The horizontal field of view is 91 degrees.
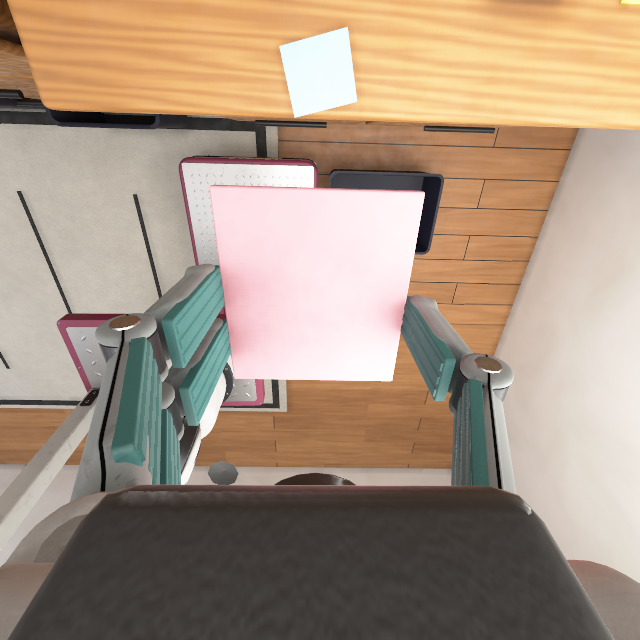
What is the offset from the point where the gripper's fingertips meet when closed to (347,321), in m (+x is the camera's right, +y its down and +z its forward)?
(0.015, -0.002, 0.010)

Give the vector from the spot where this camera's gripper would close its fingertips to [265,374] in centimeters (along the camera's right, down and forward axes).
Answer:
(-2.5, 2.4, 2.4)

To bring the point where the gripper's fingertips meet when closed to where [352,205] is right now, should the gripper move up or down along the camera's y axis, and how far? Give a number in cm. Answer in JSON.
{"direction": "up", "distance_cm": 4.6}

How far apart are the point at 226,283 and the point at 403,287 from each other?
7.5 centimetres

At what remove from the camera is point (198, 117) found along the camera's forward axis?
1.31 m

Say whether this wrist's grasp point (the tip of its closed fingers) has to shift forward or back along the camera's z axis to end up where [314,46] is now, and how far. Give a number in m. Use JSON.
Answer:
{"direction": "forward", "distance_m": 0.274}

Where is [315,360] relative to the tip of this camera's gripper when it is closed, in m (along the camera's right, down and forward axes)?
(0.000, 0.017, 0.020)

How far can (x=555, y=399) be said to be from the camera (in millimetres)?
1464

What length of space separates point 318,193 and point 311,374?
84mm

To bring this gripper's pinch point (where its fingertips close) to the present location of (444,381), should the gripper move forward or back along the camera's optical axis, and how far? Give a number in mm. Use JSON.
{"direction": "back", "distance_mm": 29}

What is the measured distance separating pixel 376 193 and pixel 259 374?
0.323 feet

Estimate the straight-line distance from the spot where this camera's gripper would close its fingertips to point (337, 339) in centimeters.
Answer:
1.9

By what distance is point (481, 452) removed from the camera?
69 millimetres

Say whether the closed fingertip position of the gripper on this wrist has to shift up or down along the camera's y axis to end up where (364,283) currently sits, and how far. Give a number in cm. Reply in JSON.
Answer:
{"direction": "up", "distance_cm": 1.9}

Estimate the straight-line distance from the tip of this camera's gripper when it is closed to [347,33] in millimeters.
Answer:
457

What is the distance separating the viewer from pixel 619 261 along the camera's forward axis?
3.838 feet

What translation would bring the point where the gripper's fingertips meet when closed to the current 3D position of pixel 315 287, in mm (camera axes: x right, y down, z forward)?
(0, -17, 2)

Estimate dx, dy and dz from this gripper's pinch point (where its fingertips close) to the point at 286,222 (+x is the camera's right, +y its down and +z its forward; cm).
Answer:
(-1.1, -4.1, -1.1)

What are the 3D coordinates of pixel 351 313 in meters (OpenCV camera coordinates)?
(0.014, -0.003, 0.141)

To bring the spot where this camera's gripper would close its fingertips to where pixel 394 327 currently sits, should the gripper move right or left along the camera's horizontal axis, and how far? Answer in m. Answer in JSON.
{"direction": "right", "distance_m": 0.036}
